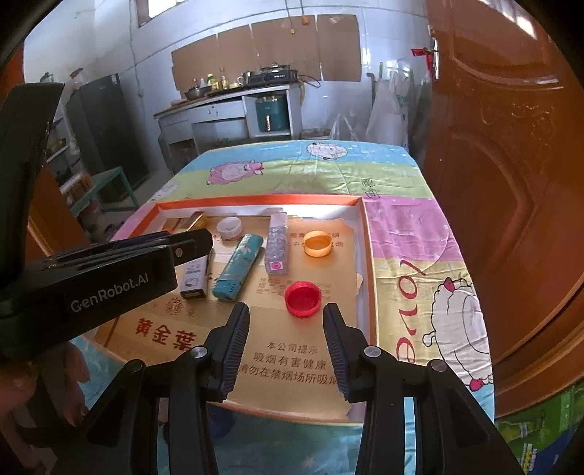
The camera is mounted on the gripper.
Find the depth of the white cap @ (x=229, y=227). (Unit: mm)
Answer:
about 269 millimeters
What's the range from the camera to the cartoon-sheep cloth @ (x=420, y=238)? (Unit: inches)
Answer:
about 9.3 inches
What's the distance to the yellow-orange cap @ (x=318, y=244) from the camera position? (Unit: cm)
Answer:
about 23.2 centimeters
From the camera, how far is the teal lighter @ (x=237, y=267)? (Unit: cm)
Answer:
about 21.2 centimeters
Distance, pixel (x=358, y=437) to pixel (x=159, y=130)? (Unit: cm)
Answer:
about 290.6 centimeters
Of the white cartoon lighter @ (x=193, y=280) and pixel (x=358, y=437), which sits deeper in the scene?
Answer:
the white cartoon lighter @ (x=193, y=280)
